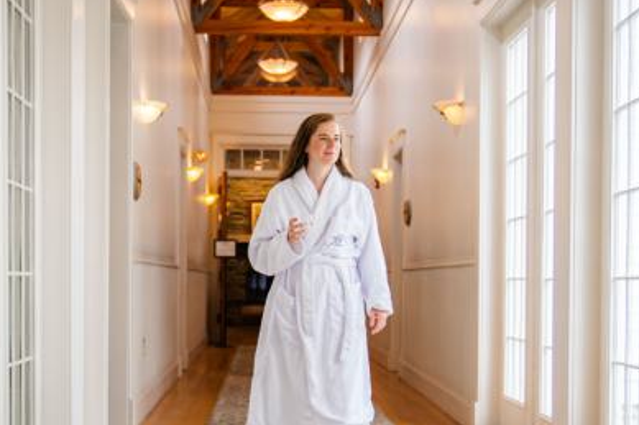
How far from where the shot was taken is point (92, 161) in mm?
3484

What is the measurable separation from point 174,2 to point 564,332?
4696mm

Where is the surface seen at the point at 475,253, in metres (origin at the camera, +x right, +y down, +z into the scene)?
(0.85, 0.22, 4.24)

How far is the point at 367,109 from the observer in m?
9.53

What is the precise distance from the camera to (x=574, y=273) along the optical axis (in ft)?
9.54

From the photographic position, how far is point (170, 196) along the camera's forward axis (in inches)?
240

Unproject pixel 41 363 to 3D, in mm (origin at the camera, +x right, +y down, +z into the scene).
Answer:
(-1023, 557, 2827)

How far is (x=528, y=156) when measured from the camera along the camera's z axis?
3706 millimetres

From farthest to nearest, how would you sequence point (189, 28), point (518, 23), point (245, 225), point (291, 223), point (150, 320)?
point (245, 225)
point (189, 28)
point (150, 320)
point (518, 23)
point (291, 223)

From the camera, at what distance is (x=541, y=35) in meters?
3.64

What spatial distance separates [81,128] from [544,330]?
7.15 ft

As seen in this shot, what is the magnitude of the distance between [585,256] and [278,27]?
6.38 meters

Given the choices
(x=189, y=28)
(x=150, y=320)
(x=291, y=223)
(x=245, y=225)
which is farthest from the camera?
(x=245, y=225)

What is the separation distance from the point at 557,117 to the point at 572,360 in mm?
944

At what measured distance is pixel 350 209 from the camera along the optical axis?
9.77ft

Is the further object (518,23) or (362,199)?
(518,23)

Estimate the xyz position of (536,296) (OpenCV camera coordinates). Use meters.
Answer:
(0.98, 0.38, 3.54)

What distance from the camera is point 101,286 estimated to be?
3.51 metres

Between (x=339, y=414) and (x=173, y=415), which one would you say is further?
(x=173, y=415)

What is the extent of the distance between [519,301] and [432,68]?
2.16 meters

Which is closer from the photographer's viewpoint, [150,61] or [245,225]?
[150,61]

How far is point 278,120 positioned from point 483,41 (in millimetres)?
6891

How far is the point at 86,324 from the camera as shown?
11.5ft
